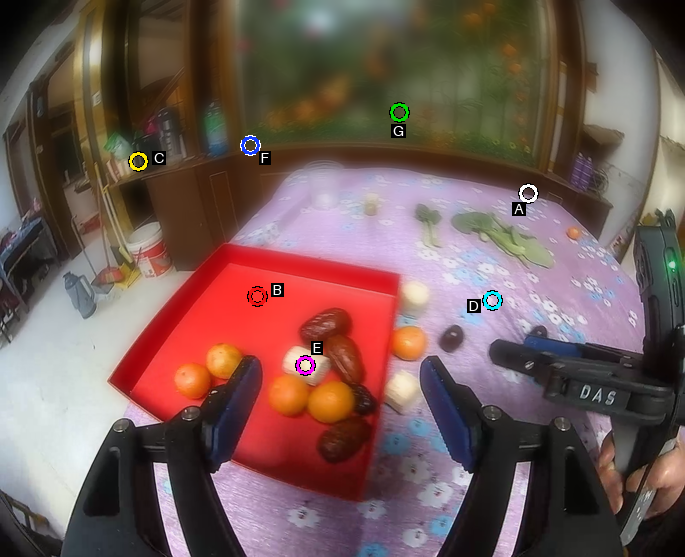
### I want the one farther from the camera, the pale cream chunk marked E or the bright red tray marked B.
the bright red tray

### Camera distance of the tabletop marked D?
30.4 centimeters

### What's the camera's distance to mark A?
119.9 centimeters

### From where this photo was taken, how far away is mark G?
113.7 centimeters

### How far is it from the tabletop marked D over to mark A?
140.8 centimeters

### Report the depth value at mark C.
108.1 centimeters

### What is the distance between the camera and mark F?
126.7 centimeters

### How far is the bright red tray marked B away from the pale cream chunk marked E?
13.0 centimeters

